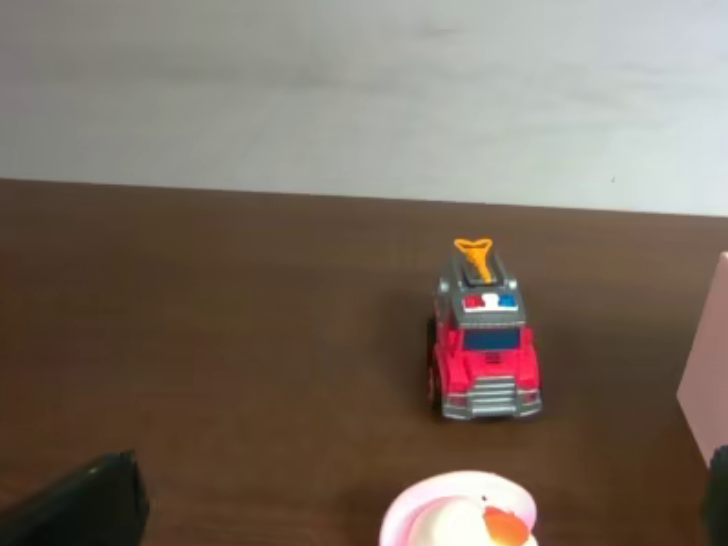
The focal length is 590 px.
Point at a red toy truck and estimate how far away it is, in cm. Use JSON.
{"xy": [486, 373], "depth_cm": 33.4}
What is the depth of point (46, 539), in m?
0.07
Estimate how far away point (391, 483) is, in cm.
30.7
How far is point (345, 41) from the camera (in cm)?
56.0
